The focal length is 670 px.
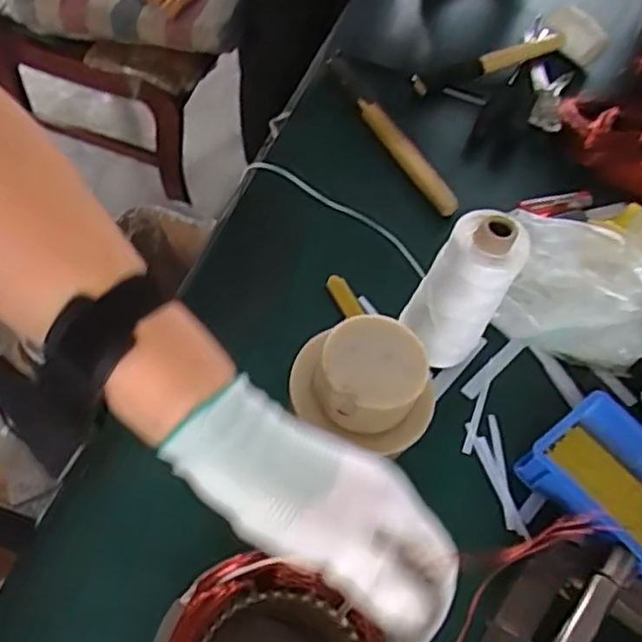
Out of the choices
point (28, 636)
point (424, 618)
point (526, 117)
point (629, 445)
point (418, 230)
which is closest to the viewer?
point (424, 618)

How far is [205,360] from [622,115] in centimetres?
74.2

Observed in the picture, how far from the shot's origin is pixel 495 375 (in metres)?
0.703

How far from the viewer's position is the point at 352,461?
0.325 meters

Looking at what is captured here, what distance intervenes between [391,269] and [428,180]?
0.112 m

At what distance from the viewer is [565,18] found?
3.105 feet

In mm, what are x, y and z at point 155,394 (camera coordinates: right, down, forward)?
(-75, 34, 296)

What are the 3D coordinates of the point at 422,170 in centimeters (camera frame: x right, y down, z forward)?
(11.2, -17.1, 81.3)

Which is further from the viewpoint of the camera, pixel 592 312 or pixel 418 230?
pixel 418 230

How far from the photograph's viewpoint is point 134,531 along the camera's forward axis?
0.534 metres

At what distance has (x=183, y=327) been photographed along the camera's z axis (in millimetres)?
311

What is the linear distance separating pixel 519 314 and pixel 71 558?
481 millimetres

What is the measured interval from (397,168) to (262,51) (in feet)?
3.335

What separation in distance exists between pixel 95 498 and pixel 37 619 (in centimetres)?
11.0

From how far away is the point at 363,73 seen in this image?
88.1cm

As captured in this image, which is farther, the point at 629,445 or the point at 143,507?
the point at 629,445

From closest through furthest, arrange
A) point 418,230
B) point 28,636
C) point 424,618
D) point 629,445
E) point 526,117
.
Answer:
point 424,618
point 28,636
point 629,445
point 418,230
point 526,117

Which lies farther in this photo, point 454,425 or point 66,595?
point 454,425

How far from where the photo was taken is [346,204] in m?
0.793

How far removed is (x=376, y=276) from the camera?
79.5cm

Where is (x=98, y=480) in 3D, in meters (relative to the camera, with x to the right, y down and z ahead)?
(-0.188, 0.135, 0.537)

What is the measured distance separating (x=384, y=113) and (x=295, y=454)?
64.2 cm

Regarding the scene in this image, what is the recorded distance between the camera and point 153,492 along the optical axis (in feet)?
1.771
